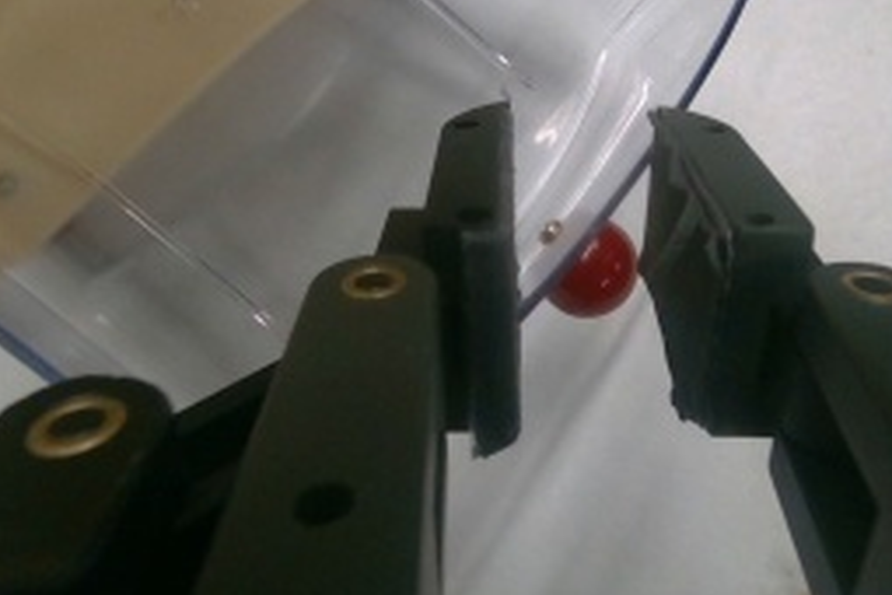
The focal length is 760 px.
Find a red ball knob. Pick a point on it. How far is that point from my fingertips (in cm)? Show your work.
Where the fingertips would meet: at (565, 212), depth ≈ 10.8 cm
Red ball knob: at (596, 288), depth ≈ 16.0 cm
Forward = object depth - fingertip depth = 16.0 - 10.8 = 5.2 cm
Right of the fingertips ≈ 0.9 cm
Down from the fingertips ≈ 1.4 cm
Straight-line distance = √(forward² + right² + down²) = √(5.2² + 0.9² + 1.4²) = 5.5 cm
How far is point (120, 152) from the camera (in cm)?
14.2
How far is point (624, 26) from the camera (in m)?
0.191
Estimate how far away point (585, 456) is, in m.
0.154
